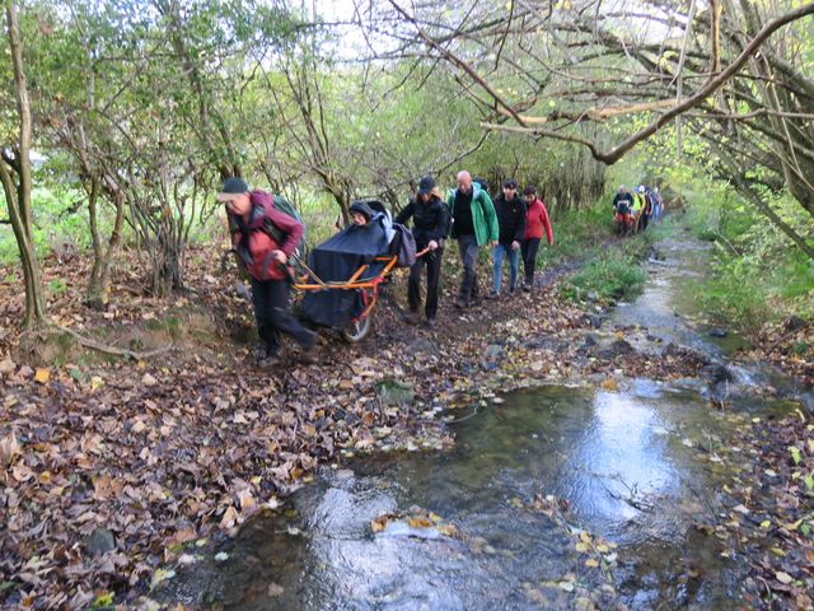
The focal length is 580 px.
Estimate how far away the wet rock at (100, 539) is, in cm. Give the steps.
Edges: (85, 541), (114, 541)
Actual size ≈ 18.9 cm
Apparent size = 114 - 85 = 29 px
Depth = focal length × actual size / apparent size = 580 × 18.9 / 29 = 378.0 cm
